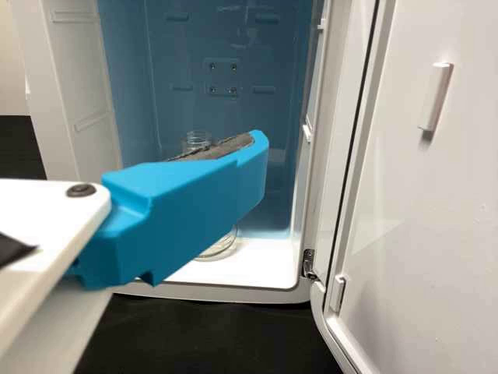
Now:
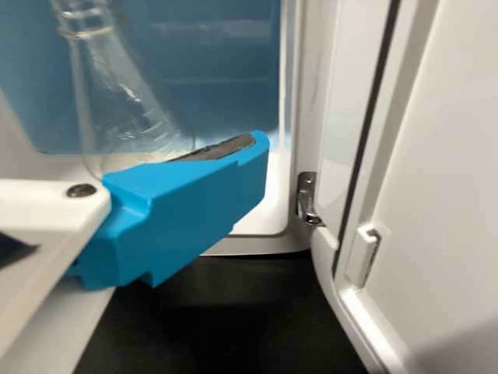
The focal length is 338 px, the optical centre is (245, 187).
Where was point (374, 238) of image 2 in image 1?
[342, 281]
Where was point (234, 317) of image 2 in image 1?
[260, 340]
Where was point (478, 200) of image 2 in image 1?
[377, 255]
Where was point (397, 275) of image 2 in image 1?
[354, 300]
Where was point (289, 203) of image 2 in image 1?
[298, 268]
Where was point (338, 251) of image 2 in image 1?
[325, 293]
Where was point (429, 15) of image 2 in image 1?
[355, 186]
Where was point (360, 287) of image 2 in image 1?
[337, 314]
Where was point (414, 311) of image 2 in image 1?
[362, 319]
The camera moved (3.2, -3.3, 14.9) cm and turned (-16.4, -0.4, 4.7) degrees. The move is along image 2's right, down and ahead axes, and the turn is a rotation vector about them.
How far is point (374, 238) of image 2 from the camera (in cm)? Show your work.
In image 1: (342, 281)
Lens distortion: small
Corrected for the turn = (342, 281) rotated by (16.4, 0.4, -4.7) degrees = (345, 174)
Parallax in y = 174 - 238 = -64 px
Pixels from centre = 174 - 187 = -13 px
Depth = (focal length * move down - pixels from centre * move ahead) / parallax = (338 * (-3.3) - (-13) * 14.9) / (-64) = (-1115.4 - (-193.7)) / (-64) = -921.7 / (-64) = 14.4 cm
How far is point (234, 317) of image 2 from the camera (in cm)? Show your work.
In image 1: (260, 340)
Lens distortion: small
Corrected for the turn = (260, 340) rotated by (16.4, 0.4, -4.7) degrees = (269, 233)
Parallax in y = 233 - 317 = -84 px
Pixels from centre = 233 - 187 = 46 px
Depth = (focal length * move down - pixels from centre * move ahead) / parallax = (338 * (-3.3) - 46 * 14.9) / (-84) = (-1115.4 - 685.4) / (-84) = -1800.8 / (-84) = 21.4 cm
